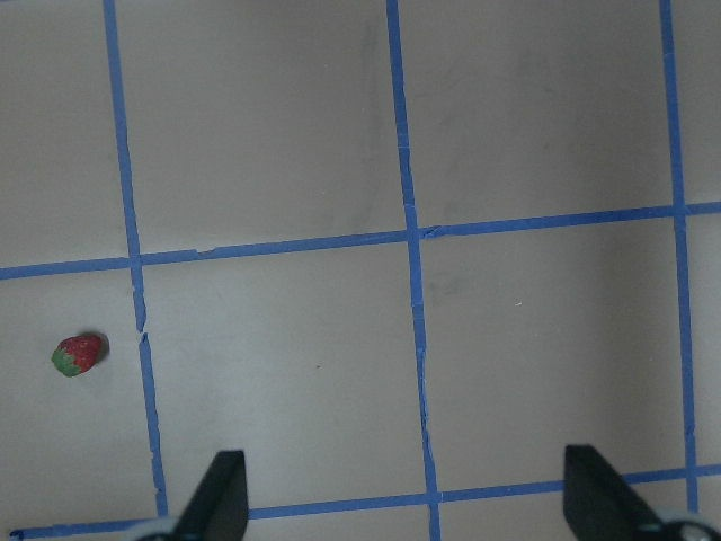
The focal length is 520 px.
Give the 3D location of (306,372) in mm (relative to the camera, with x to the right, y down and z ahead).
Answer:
(-49, 89, 466)

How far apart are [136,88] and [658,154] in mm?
457

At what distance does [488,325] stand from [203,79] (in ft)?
1.074

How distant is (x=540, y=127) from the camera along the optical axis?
1.493 feet

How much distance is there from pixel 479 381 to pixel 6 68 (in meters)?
0.493

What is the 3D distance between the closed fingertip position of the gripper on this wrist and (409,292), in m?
0.306

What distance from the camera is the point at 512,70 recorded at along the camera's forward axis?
45.2 cm

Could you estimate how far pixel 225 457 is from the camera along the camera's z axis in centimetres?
14.2

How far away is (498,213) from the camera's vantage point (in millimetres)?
460

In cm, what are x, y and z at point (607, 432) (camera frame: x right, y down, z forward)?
(22.3, 14.5, 47.3)

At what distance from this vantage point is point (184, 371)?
18.26 inches

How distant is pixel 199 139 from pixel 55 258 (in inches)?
6.46

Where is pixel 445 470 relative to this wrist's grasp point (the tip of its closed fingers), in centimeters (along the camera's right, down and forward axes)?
(6.3, 12.2, 31.3)

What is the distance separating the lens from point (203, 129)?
1.481ft

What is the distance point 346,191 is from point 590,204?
215 millimetres

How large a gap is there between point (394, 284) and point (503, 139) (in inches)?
6.21

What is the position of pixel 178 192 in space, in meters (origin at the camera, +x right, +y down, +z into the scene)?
(-0.159, -0.070, 0.454)

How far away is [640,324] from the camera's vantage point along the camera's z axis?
0.467 metres

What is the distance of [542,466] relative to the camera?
474 mm

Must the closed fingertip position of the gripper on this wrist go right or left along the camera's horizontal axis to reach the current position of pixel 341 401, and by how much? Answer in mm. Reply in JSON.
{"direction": "left", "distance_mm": 30}

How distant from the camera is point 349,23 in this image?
44.7 cm

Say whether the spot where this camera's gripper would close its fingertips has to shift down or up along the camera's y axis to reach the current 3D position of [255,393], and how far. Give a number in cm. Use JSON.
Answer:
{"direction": "down", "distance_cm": 5.1}
